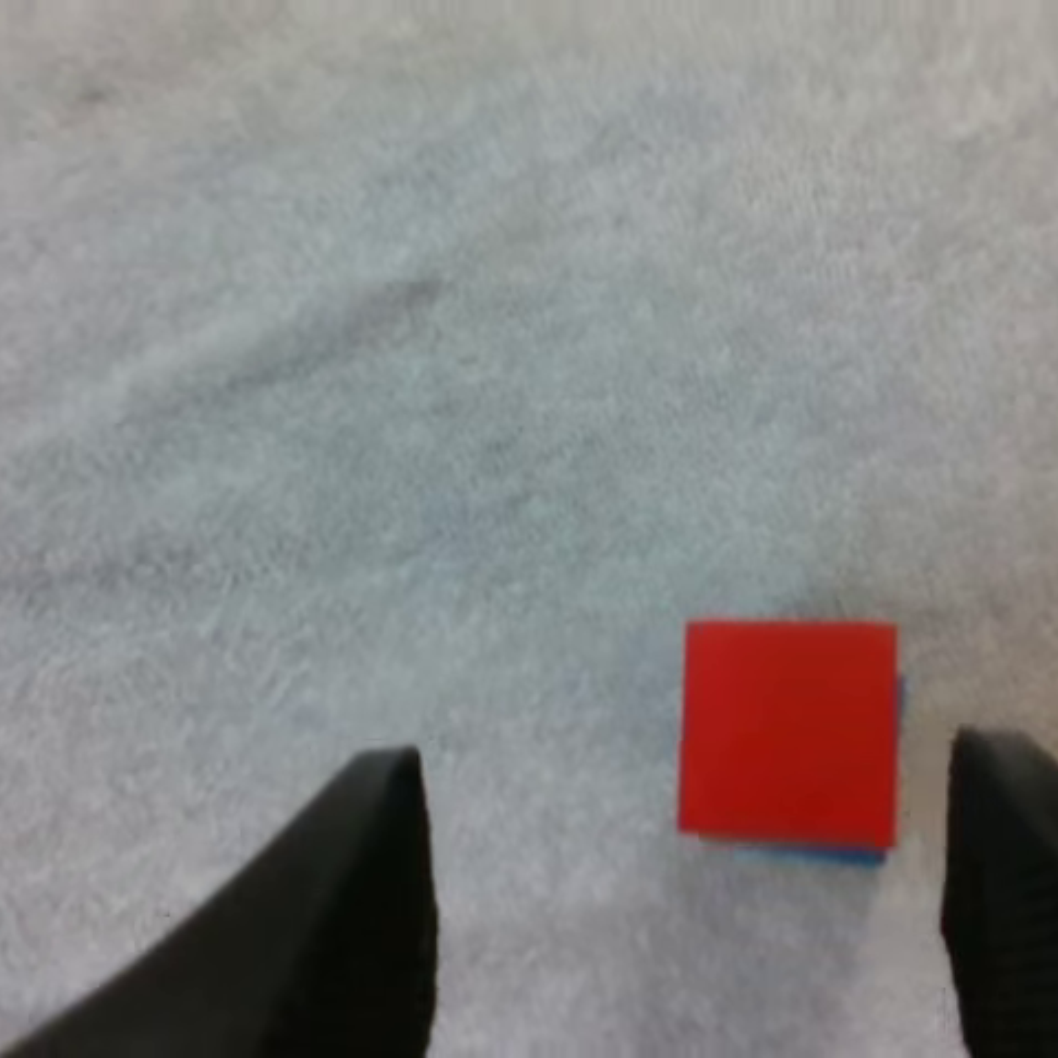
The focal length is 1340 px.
[INFO] the red cube aperture needed: 39 mm
